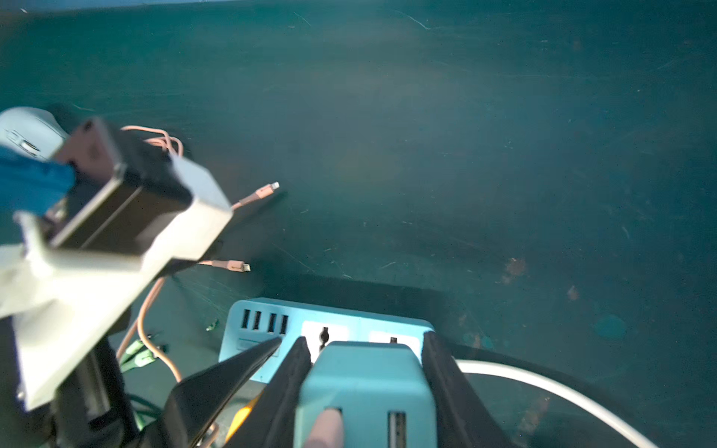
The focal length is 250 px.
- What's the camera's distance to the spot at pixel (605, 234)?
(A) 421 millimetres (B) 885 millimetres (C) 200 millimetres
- C
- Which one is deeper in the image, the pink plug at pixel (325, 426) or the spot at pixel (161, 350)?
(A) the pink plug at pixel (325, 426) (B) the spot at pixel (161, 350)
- B
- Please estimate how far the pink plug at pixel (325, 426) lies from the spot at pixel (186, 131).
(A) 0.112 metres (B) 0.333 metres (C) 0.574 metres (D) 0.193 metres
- B
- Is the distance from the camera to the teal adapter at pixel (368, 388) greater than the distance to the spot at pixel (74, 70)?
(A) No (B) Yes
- A
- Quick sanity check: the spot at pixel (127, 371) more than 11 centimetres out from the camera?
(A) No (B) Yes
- B
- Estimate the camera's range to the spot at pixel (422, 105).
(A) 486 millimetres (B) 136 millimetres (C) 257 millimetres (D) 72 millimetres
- C
